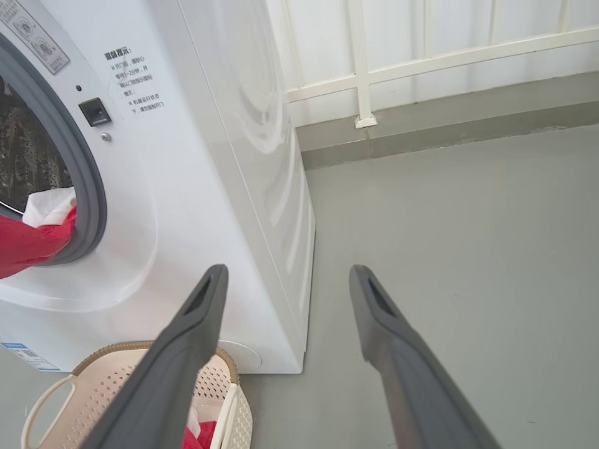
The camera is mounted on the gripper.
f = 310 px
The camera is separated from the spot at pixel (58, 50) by 9.5 inches.
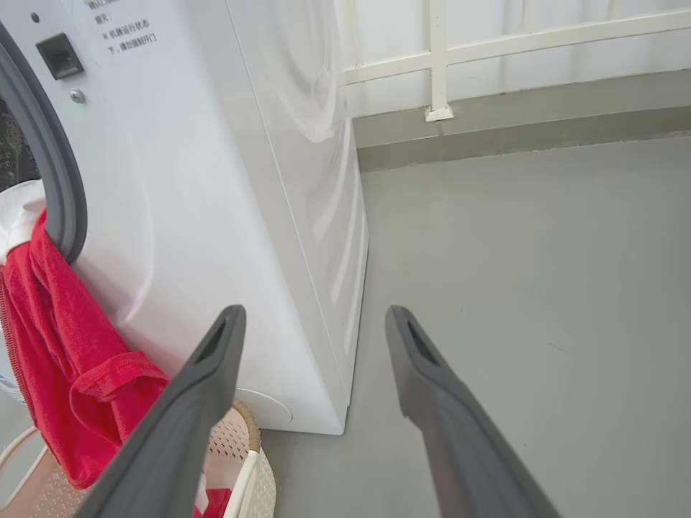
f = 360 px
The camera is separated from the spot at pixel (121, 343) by 12.9 inches.
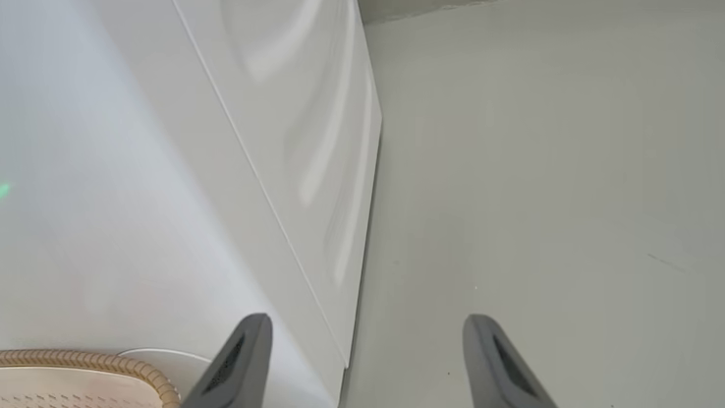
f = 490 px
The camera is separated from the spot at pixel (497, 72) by 30.3 inches.
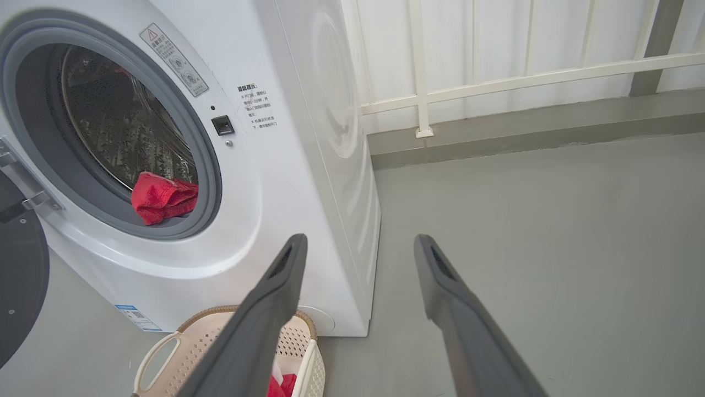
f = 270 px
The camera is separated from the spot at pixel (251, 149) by 12.8 inches.
